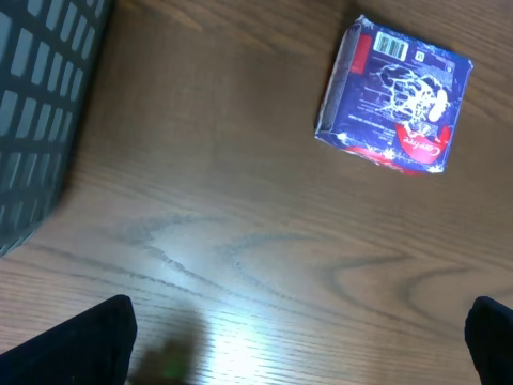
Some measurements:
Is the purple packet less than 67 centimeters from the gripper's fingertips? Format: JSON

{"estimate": true}

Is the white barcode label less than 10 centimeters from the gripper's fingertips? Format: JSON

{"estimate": false}

